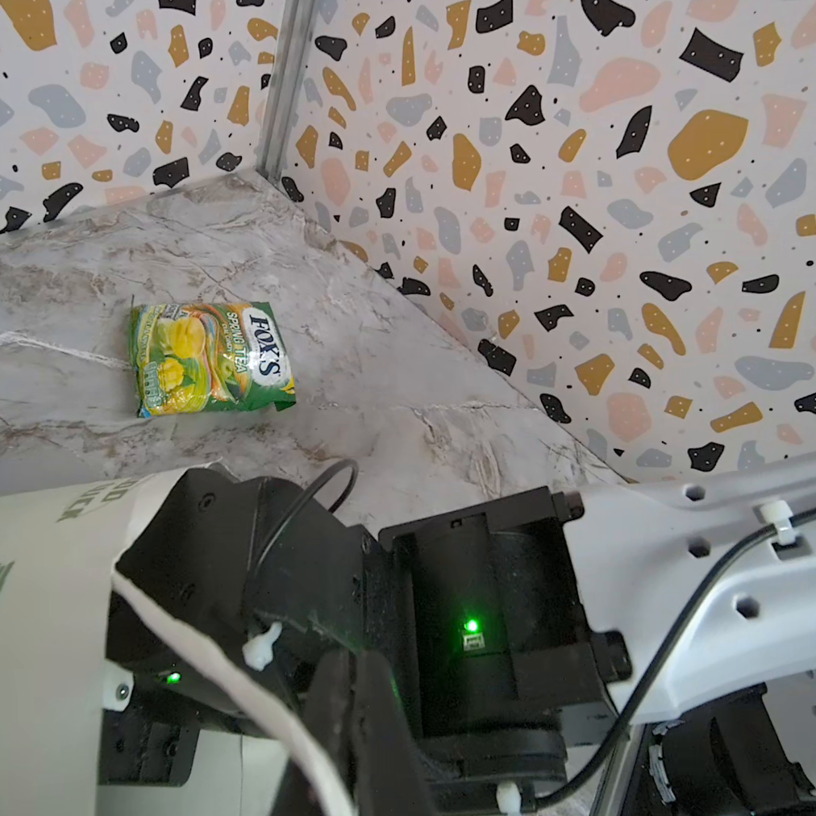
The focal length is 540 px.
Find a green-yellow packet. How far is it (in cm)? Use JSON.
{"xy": [210, 360], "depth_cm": 49.4}
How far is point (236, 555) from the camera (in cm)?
14.7
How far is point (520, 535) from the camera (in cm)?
19.0
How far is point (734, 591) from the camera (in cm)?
15.2
